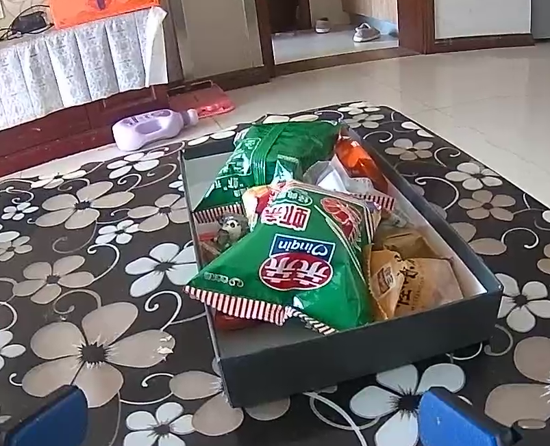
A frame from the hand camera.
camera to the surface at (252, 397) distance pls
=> Estimated at 27 centimetres.
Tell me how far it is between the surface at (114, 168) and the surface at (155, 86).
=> Around 141 centimetres, point to point.
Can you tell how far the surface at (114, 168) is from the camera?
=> Roughly 60 centimetres from the viewpoint.
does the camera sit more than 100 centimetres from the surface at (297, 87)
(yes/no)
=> Yes
